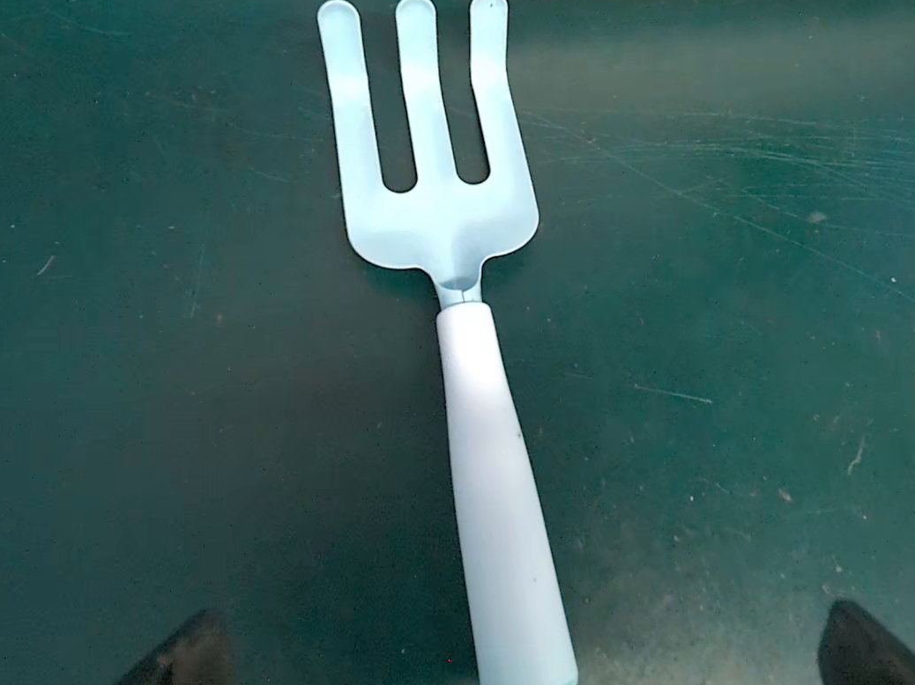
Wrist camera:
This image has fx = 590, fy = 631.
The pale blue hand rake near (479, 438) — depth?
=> 162mm.
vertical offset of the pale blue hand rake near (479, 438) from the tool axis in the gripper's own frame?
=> Down 25mm.
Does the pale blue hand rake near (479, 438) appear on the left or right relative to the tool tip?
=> Left.
